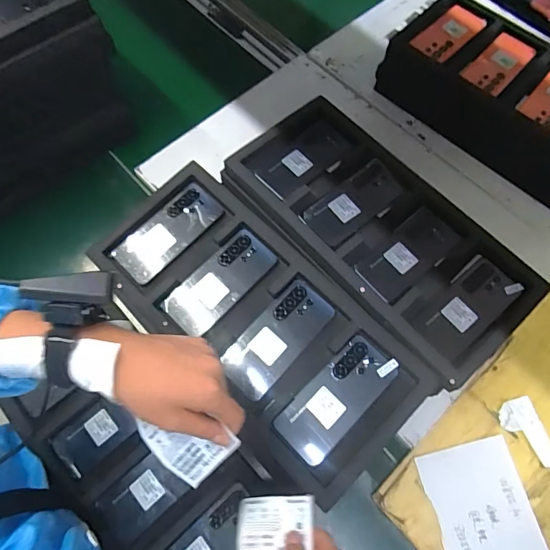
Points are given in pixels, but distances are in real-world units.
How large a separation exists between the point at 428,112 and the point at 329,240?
0.407 meters

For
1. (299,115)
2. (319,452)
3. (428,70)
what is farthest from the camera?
(428,70)

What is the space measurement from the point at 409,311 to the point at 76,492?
537mm

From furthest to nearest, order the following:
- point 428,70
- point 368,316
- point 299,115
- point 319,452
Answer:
point 428,70
point 299,115
point 368,316
point 319,452

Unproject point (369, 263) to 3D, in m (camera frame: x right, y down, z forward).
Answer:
(0.141, -0.018, 0.612)

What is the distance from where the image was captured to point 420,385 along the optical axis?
0.538 m

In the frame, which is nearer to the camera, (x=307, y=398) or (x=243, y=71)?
(x=307, y=398)

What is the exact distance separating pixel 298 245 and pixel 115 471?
1.390 ft

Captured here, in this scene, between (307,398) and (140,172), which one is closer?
(307,398)

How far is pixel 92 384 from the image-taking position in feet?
1.128

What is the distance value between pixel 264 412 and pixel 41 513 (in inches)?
10.37

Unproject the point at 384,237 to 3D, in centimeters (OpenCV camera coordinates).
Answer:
(16.8, -5.8, 63.1)

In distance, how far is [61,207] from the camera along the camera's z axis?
774mm

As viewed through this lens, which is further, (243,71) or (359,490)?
(243,71)

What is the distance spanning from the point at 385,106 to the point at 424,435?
64.5cm

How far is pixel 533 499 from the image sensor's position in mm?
609

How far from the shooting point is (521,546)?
58.1 centimetres

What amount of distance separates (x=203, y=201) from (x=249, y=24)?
63.7 cm

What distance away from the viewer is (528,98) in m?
0.746

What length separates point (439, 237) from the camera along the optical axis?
2.062 ft

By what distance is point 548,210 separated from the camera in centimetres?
78.5

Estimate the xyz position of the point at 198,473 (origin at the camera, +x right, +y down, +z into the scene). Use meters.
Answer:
(-0.076, 0.197, 0.408)

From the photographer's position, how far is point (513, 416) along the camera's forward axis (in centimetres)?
65.0
